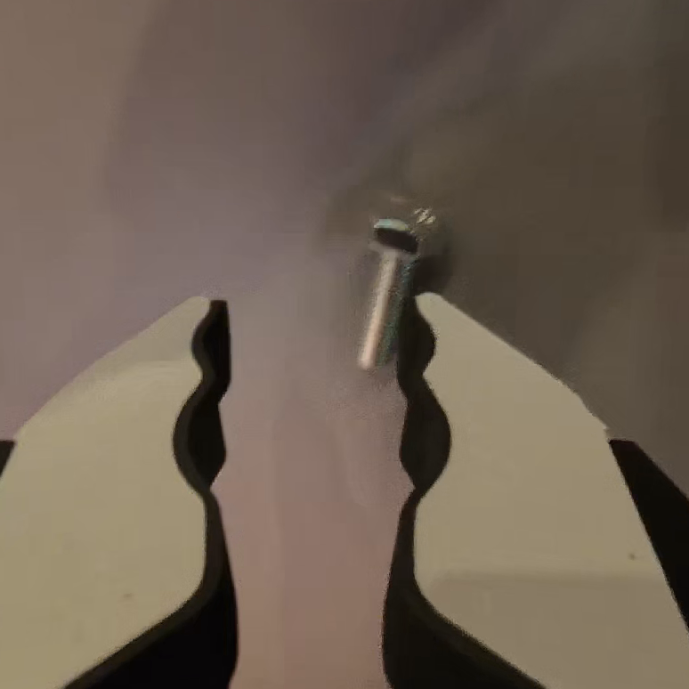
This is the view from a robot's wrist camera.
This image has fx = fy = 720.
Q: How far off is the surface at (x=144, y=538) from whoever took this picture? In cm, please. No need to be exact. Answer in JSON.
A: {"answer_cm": 8}
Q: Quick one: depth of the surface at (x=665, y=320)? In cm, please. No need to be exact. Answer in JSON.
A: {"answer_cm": 16}
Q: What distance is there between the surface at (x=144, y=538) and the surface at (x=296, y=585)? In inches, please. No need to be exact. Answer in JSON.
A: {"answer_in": 5}
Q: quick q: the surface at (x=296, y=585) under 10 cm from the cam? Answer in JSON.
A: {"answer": false}
